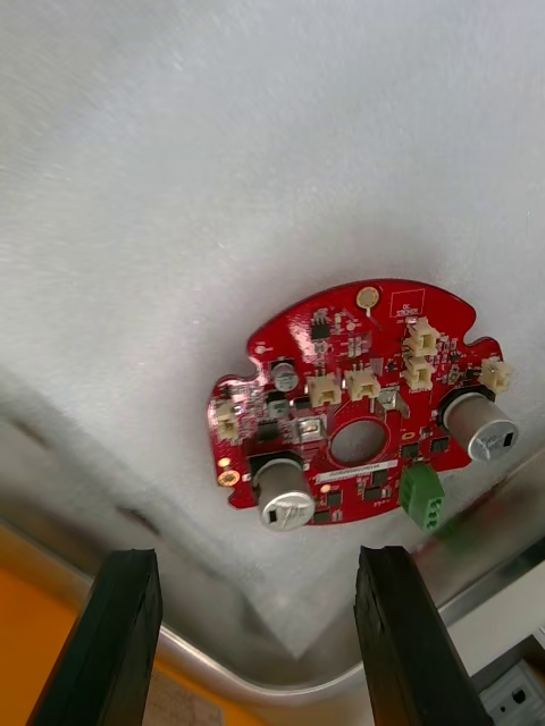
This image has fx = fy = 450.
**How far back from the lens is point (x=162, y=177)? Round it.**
11 cm

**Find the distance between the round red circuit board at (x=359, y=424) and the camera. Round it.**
14 cm

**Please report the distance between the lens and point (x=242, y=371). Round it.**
13 cm

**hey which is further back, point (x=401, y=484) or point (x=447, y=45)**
Point (x=401, y=484)

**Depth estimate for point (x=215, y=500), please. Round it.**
15 cm

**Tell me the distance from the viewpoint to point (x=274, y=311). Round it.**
13 cm

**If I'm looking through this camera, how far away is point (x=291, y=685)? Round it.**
16 cm

